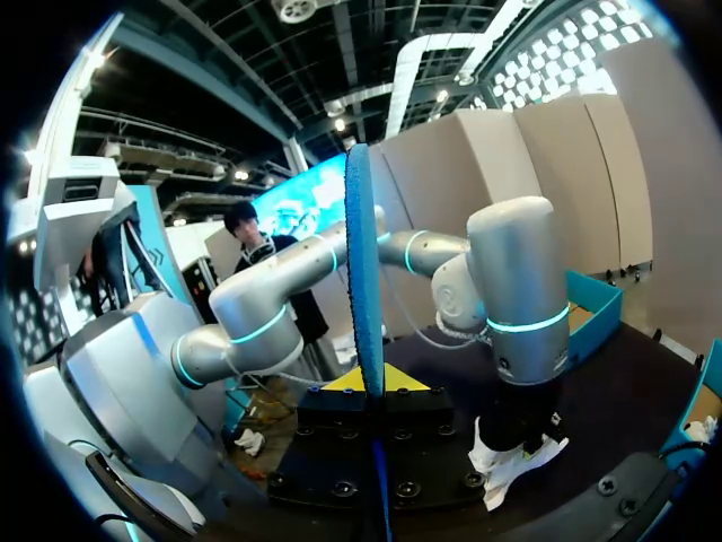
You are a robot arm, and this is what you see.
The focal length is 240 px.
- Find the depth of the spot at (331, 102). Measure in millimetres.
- 4382 millimetres.
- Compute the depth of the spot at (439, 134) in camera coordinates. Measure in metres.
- 1.543 metres.
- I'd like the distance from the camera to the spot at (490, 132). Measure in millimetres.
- Approximately 1484 millimetres.
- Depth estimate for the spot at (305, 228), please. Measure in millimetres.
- Estimated at 1735 millimetres.
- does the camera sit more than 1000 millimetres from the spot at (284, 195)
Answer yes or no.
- Yes
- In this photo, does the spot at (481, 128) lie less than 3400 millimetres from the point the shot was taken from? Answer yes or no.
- Yes
